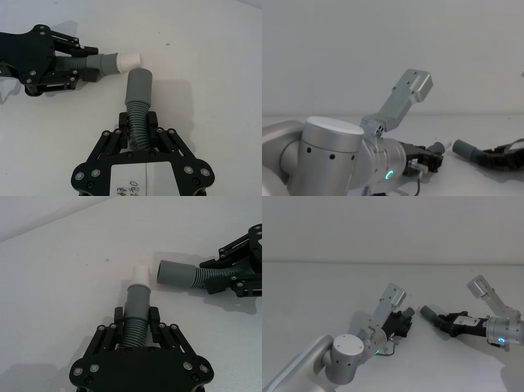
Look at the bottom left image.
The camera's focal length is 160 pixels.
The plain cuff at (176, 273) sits 16.6 centimeters from the camera.
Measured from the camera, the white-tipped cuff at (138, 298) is 15.6 centimeters away.
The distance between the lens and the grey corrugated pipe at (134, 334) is 14.0 centimeters.
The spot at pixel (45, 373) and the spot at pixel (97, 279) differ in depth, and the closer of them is the spot at pixel (45, 373).
